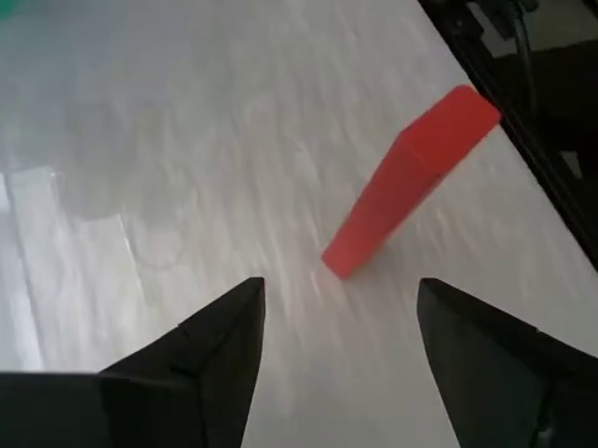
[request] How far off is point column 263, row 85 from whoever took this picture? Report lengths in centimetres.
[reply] The distance between the lens and point column 263, row 85 is 21.3 centimetres.
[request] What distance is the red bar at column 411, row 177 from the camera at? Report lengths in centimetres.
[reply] The estimated depth of the red bar at column 411, row 177 from the camera is 9.9 centimetres.
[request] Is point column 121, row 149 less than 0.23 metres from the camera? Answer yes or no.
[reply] Yes.
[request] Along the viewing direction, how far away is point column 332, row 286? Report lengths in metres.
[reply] In this image, the depth of point column 332, row 286 is roughly 0.174 metres.
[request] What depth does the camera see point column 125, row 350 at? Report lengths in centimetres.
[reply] The estimated depth of point column 125, row 350 from the camera is 15.1 centimetres.
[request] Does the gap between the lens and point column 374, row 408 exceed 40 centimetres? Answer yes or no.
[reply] No.
